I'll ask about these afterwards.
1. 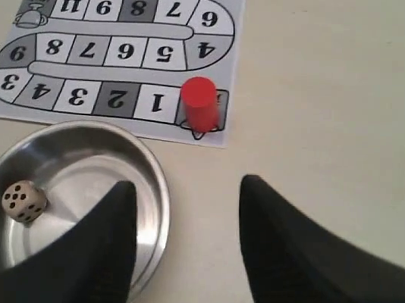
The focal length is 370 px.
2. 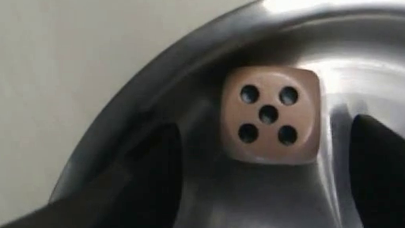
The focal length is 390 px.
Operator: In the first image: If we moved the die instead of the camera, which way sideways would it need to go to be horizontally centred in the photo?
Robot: right
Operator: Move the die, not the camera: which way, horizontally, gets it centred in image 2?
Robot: left
